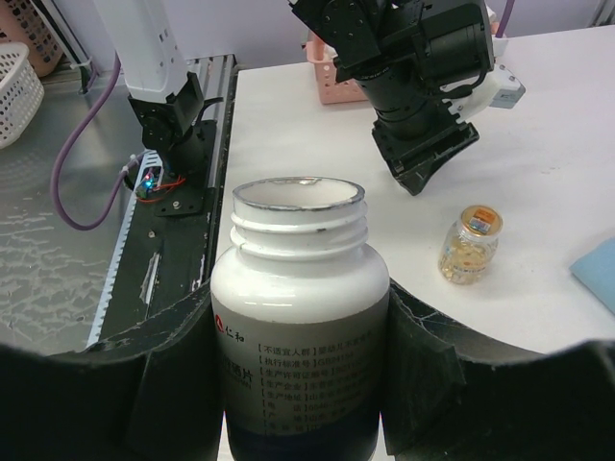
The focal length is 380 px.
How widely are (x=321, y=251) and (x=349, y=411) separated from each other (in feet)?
0.144

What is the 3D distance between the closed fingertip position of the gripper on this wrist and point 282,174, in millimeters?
414

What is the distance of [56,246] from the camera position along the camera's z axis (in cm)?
51.4

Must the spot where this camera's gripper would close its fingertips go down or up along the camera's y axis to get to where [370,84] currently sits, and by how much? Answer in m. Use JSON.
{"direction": "up", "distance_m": 0.151}

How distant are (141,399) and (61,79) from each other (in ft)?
3.037

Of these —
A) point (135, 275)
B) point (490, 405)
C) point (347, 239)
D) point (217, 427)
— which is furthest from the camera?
point (135, 275)

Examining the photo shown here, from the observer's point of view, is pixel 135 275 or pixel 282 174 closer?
pixel 135 275

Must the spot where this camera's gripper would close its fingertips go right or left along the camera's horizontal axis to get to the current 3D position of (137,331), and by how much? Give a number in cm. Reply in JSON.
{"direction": "left", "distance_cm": 3.7}

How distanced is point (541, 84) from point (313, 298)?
2.251ft

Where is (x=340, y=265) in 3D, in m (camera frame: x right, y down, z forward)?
(0.008, 0.008, 0.091)

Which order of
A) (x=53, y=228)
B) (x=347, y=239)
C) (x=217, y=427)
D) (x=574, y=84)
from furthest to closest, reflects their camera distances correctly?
1. (x=574, y=84)
2. (x=53, y=228)
3. (x=217, y=427)
4. (x=347, y=239)

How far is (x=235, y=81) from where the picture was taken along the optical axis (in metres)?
0.722

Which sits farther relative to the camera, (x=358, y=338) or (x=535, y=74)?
(x=535, y=74)

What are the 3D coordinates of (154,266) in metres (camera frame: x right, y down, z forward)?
(-0.195, 0.044, 0.476)

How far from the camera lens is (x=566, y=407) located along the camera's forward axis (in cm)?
4.1

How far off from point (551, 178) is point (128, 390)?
56.8cm

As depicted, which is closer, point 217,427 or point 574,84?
point 217,427

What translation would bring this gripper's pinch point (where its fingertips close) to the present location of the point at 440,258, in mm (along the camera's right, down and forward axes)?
(154, 14, 278)

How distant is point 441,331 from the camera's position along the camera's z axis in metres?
0.084

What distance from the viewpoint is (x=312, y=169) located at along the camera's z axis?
0.549 meters

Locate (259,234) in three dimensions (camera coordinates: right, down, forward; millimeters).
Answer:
(-11, 1, 89)

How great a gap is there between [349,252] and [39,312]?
506mm

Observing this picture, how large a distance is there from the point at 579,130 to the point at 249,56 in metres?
0.599

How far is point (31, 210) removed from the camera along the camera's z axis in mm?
560

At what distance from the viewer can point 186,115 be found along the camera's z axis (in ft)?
1.561

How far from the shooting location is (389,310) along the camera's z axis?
10.7 centimetres

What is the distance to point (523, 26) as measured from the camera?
0.722m
